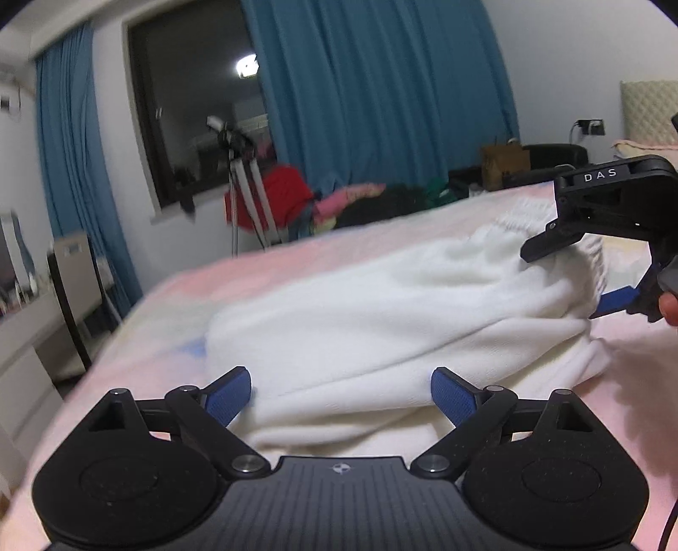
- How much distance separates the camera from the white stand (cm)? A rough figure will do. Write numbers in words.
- one hundred twenty-one centimetres
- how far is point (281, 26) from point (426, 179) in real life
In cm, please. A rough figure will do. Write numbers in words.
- one hundred twenty-two centimetres
